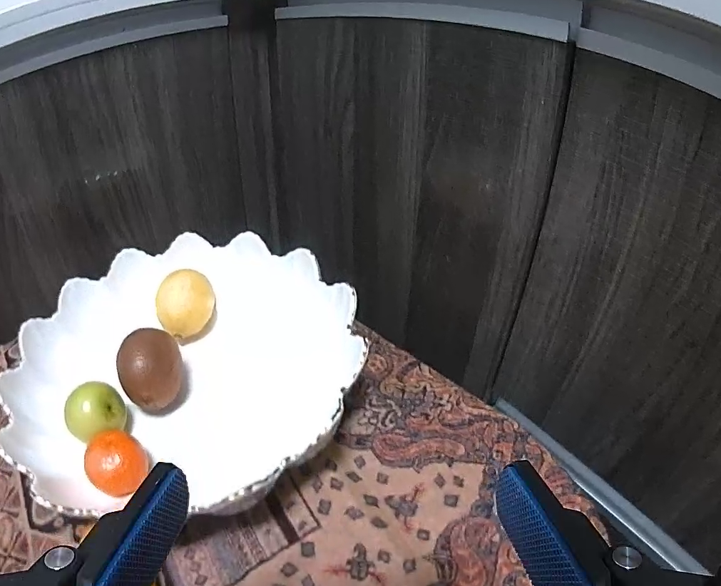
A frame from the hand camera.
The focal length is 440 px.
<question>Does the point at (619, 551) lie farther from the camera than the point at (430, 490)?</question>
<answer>No</answer>
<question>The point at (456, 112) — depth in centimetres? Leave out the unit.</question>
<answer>30.9</answer>
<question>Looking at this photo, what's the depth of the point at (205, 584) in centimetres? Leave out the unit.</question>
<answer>21.0</answer>
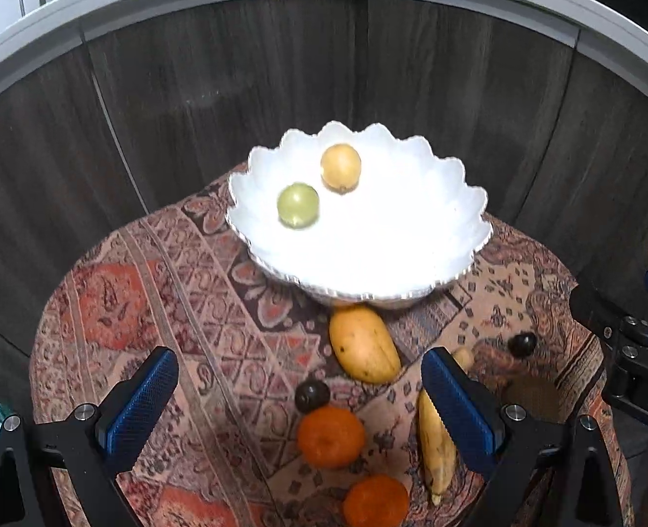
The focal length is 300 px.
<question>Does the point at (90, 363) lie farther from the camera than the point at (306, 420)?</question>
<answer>Yes</answer>
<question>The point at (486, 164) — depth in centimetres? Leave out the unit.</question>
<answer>40.2</answer>
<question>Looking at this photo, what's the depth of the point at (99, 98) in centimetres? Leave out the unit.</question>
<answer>26.5</answer>
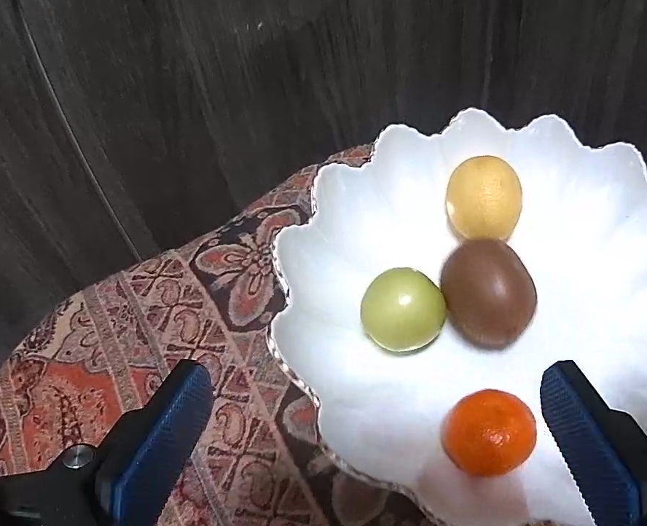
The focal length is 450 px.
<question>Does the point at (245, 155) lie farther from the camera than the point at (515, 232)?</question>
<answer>Yes</answer>
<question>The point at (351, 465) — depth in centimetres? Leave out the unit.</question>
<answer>16.8</answer>
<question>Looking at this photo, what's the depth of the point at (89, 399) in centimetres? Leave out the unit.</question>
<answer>27.4</answer>
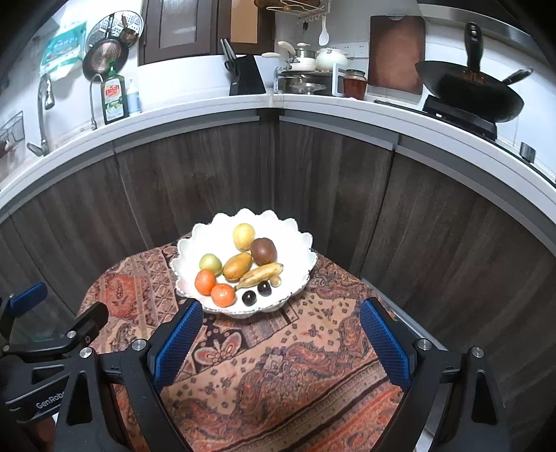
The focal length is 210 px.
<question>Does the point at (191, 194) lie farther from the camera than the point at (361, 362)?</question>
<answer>Yes</answer>
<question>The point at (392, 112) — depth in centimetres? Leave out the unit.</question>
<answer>26.5</answer>
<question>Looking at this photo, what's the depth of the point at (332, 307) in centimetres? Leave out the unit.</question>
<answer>38.2</answer>
